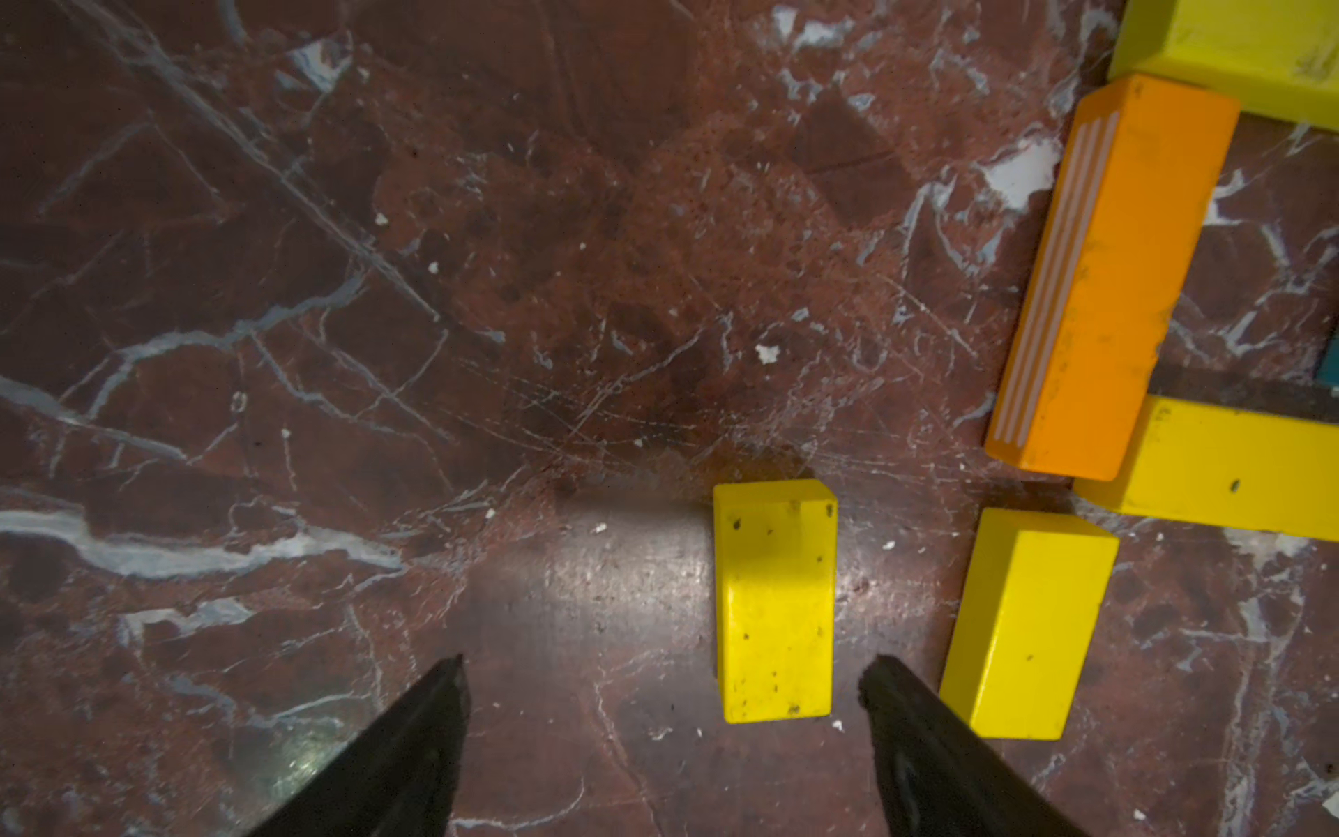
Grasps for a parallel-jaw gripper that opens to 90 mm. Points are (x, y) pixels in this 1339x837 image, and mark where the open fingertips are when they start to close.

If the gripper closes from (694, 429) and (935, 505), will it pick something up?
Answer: No

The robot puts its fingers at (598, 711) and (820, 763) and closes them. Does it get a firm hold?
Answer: No

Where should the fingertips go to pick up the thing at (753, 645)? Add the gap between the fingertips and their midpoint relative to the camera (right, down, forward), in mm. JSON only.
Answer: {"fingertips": [[675, 598], [856, 584]], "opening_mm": 53, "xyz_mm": [29, 47, 135]}

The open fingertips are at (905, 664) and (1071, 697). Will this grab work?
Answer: Yes

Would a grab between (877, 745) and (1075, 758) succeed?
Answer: No

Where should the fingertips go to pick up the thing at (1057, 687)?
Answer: [[905, 605], [1111, 607]]

